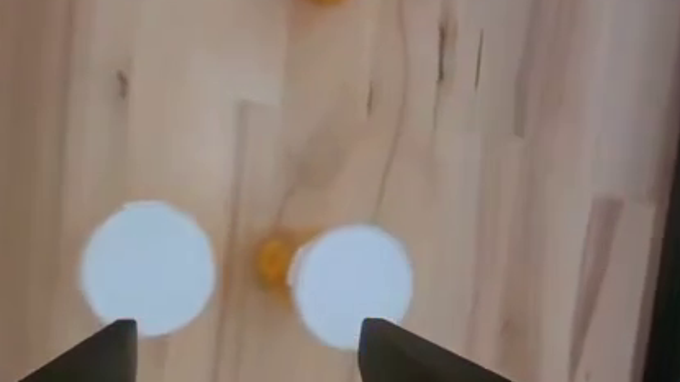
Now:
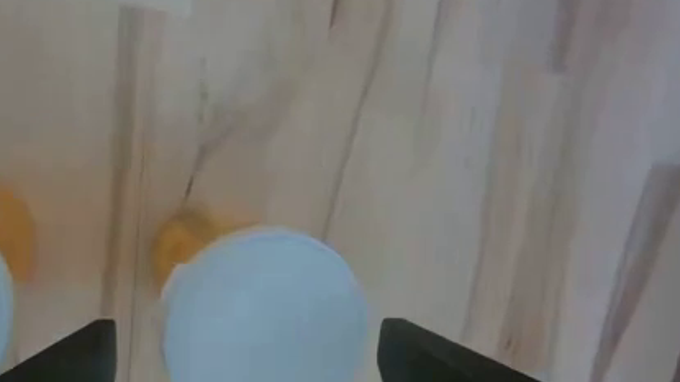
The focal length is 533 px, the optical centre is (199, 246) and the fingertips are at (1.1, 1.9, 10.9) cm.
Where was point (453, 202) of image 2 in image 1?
[455, 228]
